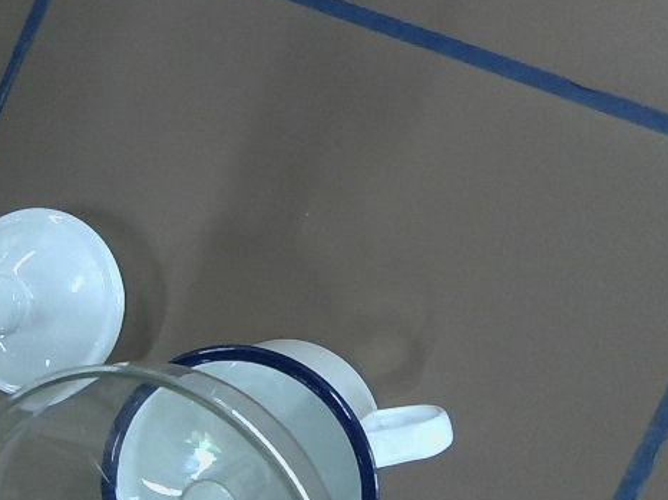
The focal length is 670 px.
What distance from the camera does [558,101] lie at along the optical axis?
13.27 inches

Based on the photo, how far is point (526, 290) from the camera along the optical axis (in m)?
0.335

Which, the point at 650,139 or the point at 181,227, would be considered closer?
the point at 650,139

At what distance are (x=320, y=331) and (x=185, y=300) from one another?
7.7 centimetres

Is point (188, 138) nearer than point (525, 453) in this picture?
No

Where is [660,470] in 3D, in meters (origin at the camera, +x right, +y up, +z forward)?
(0.153, -0.104, 0.322)

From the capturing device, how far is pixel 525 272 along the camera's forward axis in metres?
0.335

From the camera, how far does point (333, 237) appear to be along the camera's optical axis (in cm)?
35.1

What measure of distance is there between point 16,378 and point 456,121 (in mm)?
276

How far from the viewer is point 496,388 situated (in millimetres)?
335

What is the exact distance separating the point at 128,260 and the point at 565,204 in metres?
0.232

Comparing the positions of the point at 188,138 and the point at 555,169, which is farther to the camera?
the point at 188,138

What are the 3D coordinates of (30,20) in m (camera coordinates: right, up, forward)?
(-0.179, 0.136, 0.384)

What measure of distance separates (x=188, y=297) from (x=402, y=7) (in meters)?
0.191

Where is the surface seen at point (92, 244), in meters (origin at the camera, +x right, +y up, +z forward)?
(-0.134, 0.003, 0.363)

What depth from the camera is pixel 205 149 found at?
364 mm

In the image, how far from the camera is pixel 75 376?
209mm

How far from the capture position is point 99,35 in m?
0.377

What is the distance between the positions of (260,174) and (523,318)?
0.154 metres

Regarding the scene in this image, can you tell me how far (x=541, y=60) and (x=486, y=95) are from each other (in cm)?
3.0

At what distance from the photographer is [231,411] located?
0.620 ft
